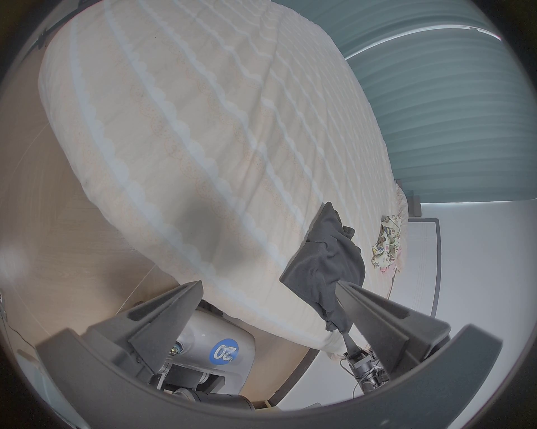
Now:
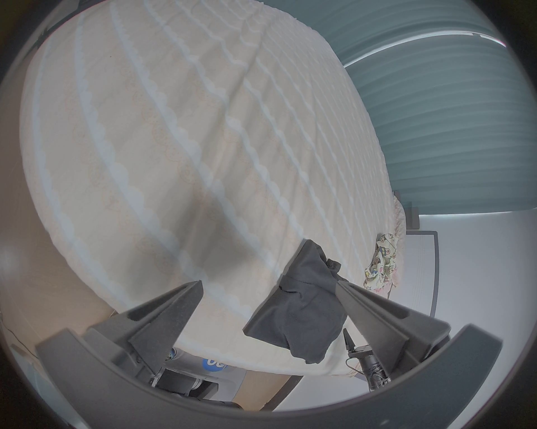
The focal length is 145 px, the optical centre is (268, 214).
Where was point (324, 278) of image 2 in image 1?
[343, 236]
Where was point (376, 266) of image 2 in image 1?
[382, 244]
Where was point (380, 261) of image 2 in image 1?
[385, 239]
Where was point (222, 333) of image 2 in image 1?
[262, 282]
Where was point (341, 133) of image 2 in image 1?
[346, 120]
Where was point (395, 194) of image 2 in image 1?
[397, 182]
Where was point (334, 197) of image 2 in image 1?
[344, 173]
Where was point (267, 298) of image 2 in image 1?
[298, 251]
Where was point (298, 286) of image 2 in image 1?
[323, 237]
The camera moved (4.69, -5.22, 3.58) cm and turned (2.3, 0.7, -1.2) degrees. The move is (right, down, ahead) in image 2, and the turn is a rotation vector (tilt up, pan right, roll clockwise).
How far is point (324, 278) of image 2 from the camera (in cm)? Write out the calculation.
In image 1: (343, 236)
Lens distortion: too large to triangulate
Depth by eye ≈ 23.3 cm
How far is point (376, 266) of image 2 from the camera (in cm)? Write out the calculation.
In image 1: (382, 244)
Lens distortion: too large to triangulate
Depth by eye ≈ 50.5 cm
